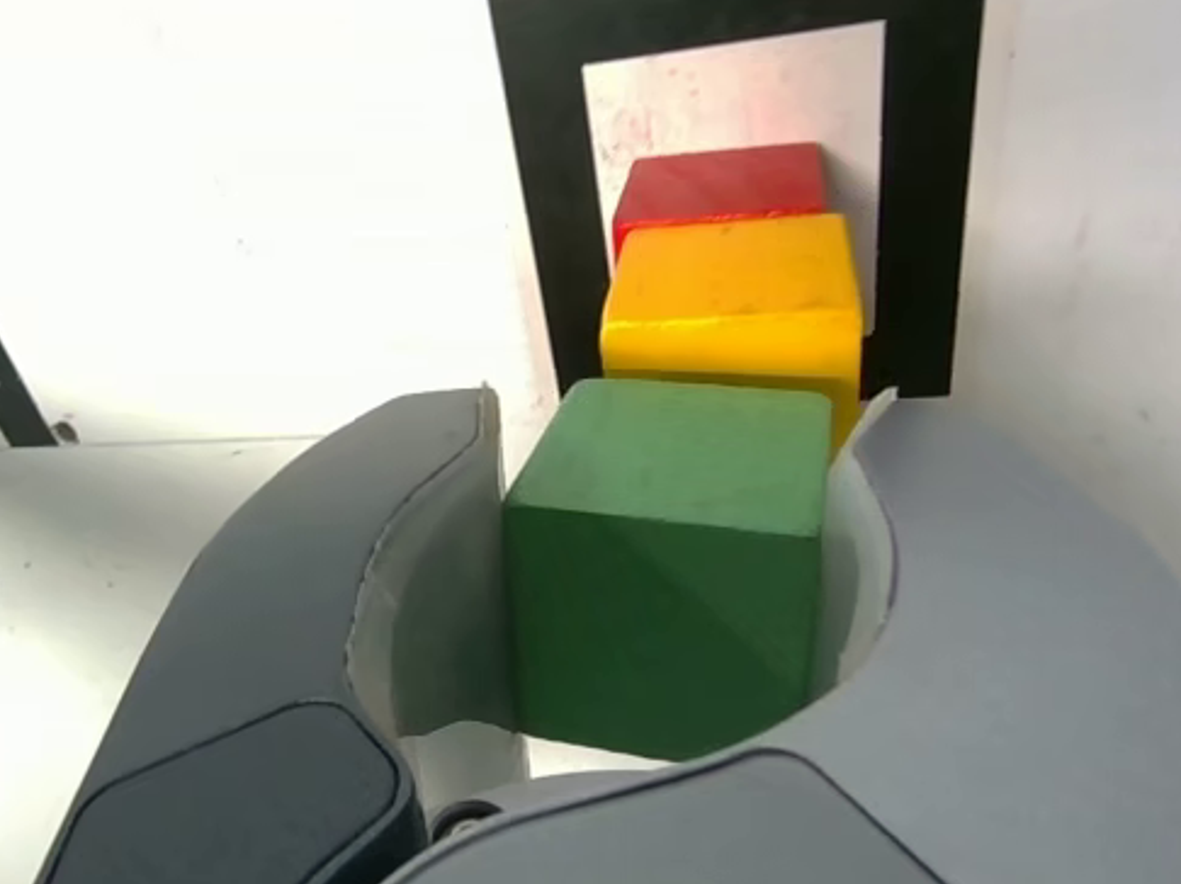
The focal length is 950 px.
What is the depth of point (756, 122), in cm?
20.4
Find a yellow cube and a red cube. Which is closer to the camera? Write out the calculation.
Yellow cube: at (749, 302), depth ≈ 15.0 cm
Red cube: at (761, 180), depth ≈ 19.0 cm
Depths: 15.0 < 19.0
Answer: yellow cube
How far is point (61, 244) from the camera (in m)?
0.262
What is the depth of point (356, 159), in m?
0.228
